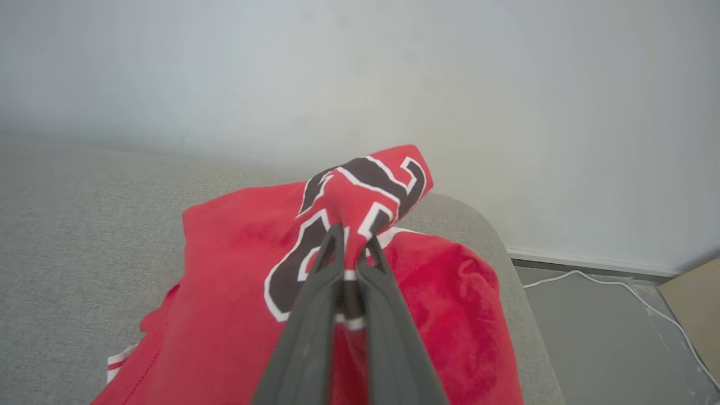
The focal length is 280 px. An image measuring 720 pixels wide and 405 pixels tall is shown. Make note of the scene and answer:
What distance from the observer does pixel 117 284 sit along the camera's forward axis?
6.38 inches

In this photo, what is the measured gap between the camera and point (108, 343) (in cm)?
14.7

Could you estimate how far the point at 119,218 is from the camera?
18.1 cm

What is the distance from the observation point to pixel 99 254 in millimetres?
167

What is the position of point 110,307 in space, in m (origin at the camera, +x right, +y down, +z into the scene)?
(-0.145, 0.062, 0.155)

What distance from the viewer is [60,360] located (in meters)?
0.14

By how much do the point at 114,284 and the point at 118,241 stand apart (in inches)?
1.13

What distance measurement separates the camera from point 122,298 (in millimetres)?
159

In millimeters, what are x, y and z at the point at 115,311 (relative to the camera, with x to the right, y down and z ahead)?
(-142, 65, 155)

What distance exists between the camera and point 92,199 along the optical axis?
0.18 meters

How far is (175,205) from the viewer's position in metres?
0.20

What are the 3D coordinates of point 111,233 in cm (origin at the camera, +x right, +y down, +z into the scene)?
(-16.2, 2.1, 17.6)

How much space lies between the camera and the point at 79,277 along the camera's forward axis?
0.16 m

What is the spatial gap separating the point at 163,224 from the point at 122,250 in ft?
0.09
